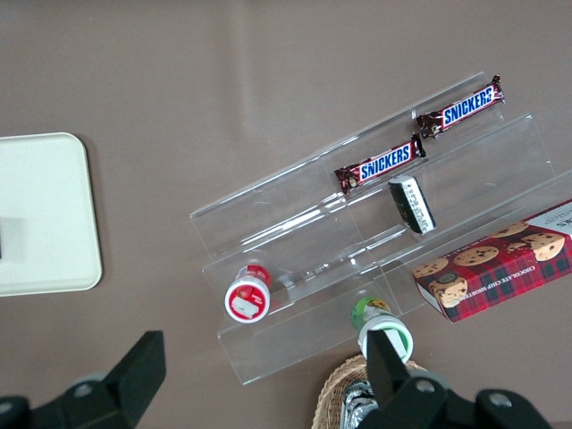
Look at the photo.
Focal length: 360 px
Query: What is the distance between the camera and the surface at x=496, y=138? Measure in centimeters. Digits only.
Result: 55.4
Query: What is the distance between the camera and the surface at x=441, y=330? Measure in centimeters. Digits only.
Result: 60.0
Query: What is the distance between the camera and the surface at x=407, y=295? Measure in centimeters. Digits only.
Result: 49.8
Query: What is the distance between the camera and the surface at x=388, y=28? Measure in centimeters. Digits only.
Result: 55.1
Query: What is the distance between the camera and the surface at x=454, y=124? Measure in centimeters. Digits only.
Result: 51.0
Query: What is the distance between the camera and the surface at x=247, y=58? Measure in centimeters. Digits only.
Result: 55.3
